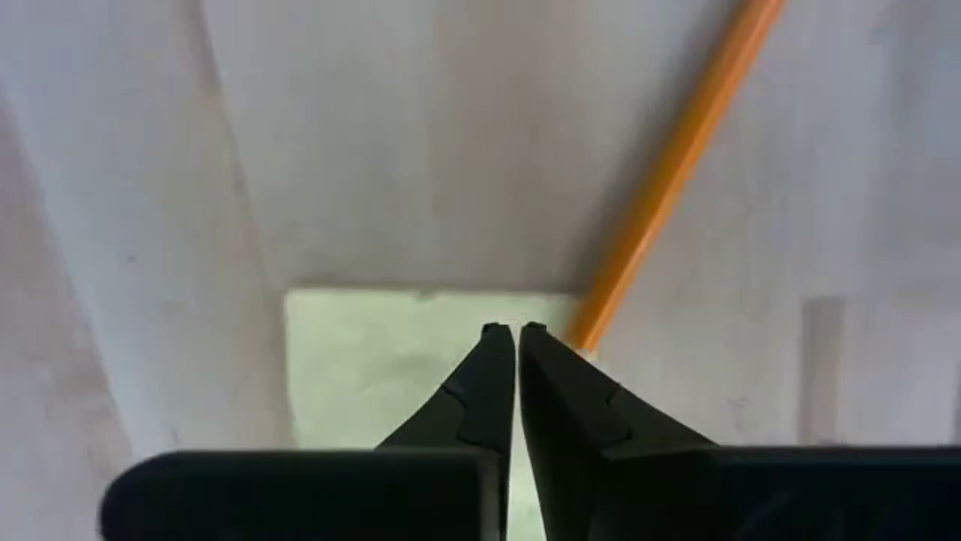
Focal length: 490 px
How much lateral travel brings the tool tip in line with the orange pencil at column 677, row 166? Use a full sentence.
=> The left/right displacement of the orange pencil at column 677, row 166 relative to the tool tip is 36 millimeters right.
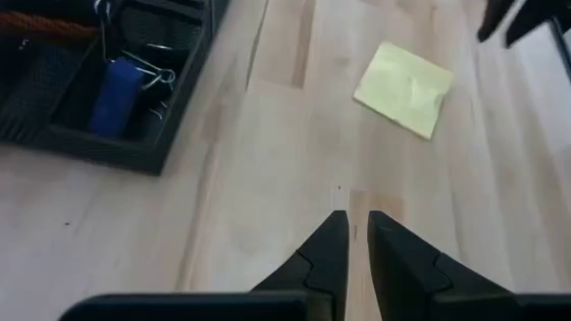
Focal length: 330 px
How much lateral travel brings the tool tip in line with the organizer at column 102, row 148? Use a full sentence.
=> The left/right displacement of the organizer at column 102, row 148 relative to the tool tip is 133 millimeters left.
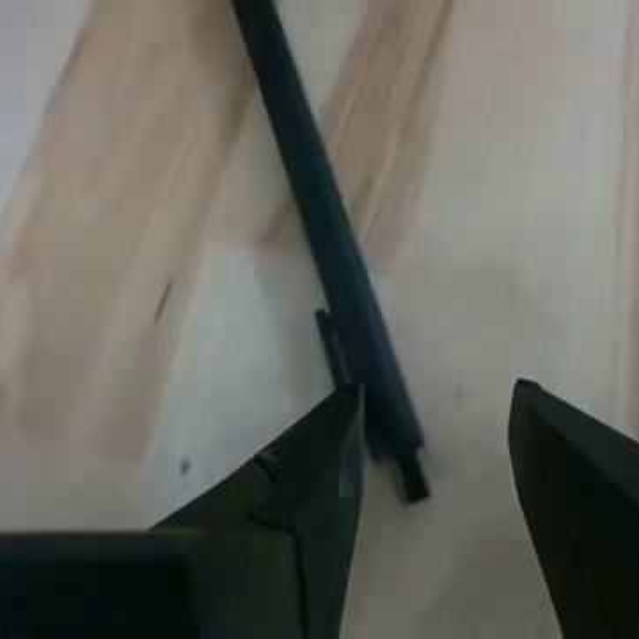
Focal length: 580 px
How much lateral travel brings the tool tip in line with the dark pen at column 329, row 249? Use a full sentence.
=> The left/right displacement of the dark pen at column 329, row 249 relative to the tool tip is 24 millimeters left.
